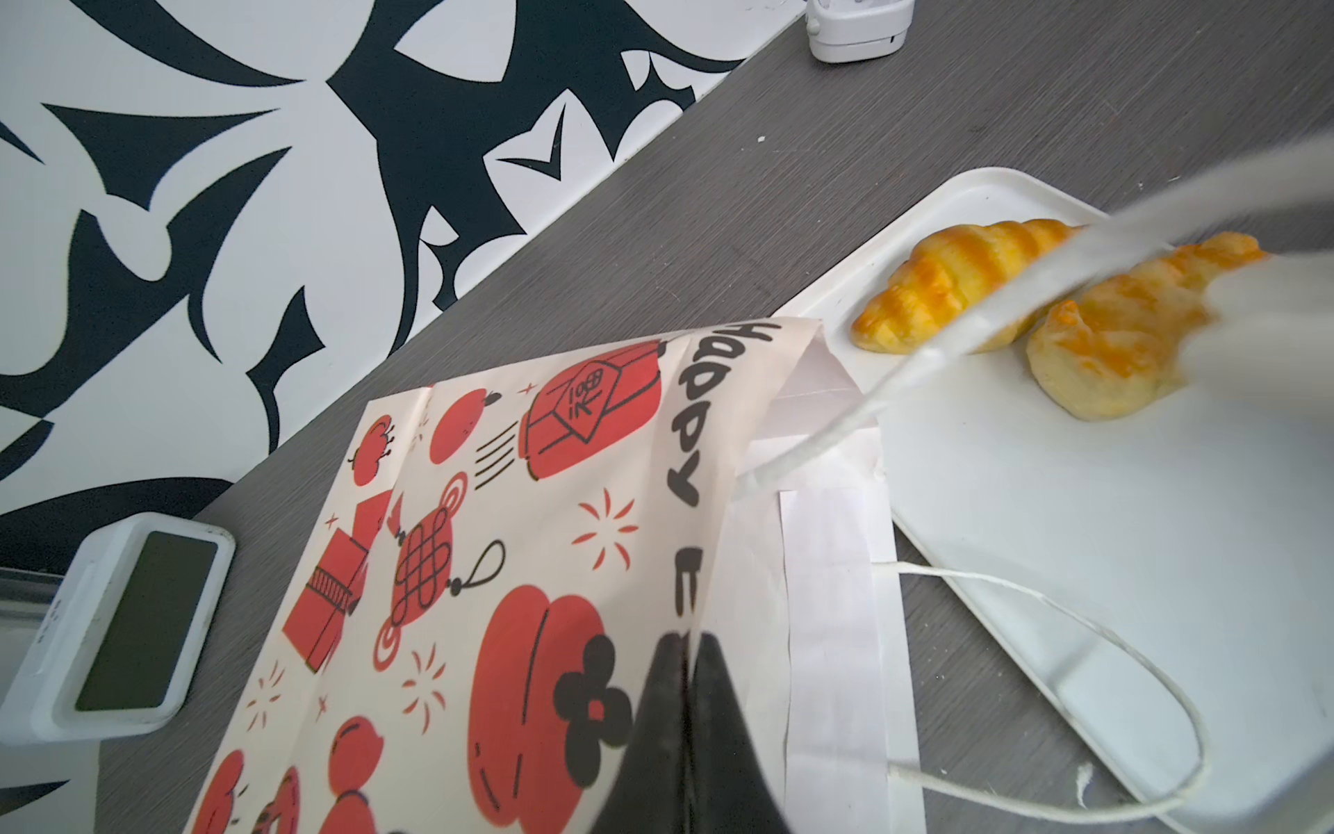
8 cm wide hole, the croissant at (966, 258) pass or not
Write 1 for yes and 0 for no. 1
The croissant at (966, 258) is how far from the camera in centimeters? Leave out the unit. 26.2
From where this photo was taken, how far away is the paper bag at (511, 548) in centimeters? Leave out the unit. 14.7
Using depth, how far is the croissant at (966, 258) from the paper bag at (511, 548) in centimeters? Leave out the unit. 26.9
